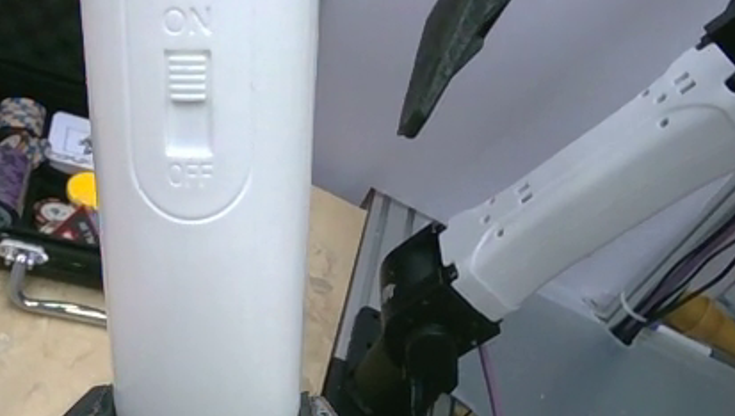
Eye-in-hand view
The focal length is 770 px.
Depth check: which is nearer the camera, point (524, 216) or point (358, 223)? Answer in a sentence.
Point (524, 216) is closer.

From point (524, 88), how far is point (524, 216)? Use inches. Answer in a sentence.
I get 12.0in.

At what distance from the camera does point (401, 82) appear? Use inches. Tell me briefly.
Roughly 31.0in from the viewpoint.

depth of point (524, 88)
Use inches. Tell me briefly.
Around 30.3in.

